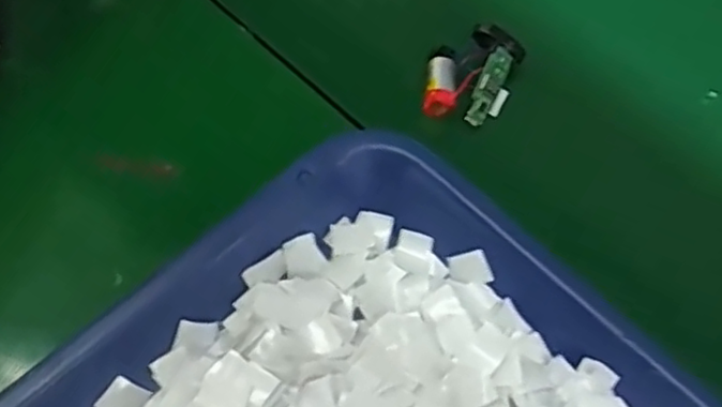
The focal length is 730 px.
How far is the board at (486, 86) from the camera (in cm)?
38.2
